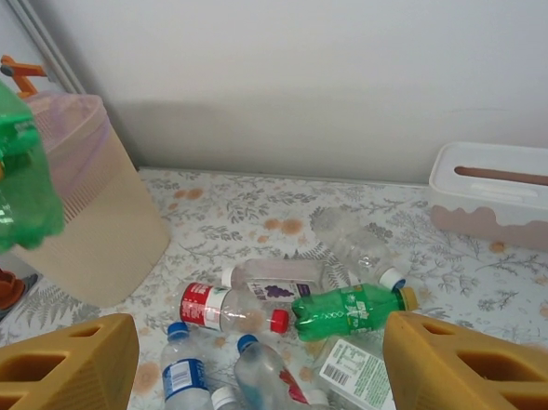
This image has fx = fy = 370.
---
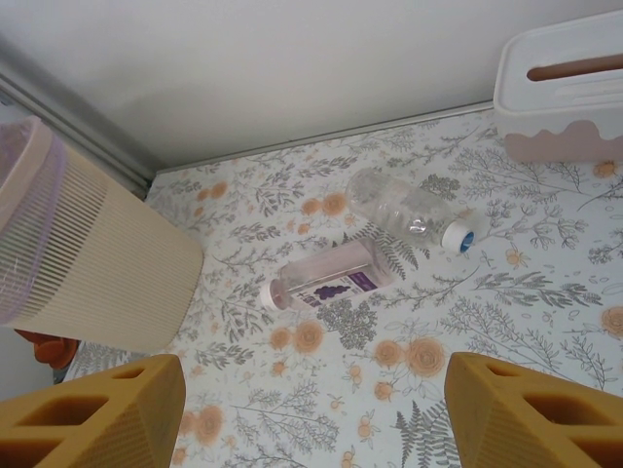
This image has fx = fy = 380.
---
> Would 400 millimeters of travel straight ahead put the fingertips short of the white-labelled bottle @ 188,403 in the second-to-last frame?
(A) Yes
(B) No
(B)
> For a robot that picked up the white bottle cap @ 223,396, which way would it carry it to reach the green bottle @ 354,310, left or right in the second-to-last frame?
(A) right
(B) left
(A)
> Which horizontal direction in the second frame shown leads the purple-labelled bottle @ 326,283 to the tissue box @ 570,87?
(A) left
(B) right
(B)
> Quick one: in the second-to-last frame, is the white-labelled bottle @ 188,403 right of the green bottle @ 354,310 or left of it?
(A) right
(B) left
(B)
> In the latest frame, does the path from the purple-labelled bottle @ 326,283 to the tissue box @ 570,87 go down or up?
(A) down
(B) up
(B)
